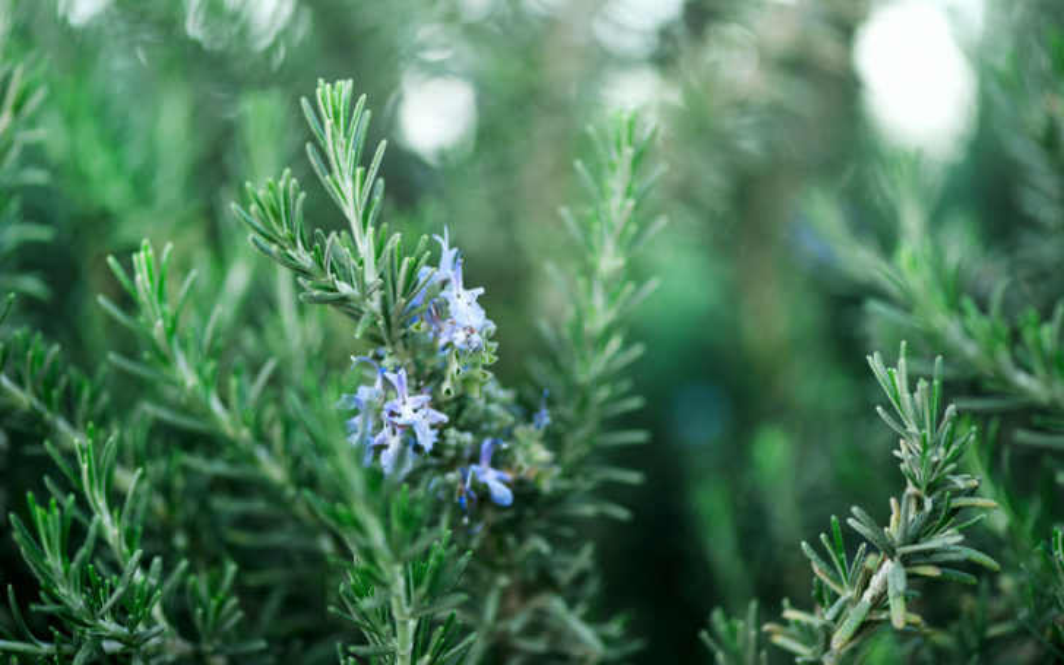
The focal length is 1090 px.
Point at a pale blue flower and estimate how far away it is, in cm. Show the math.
Position in the image: (411, 412)
Edges: (385, 373), (434, 443)
Size in pixels = √((434 − 385)² + (443 − 373)²) = 85 px
Physical size ≈ 1.4 cm
Depth = focal length × physical size ÷ size in pixels = 1090 × 1.4 ÷ 85 = 18.0 cm
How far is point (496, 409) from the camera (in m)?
0.195
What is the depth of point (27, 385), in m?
0.209
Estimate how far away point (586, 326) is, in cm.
21.6
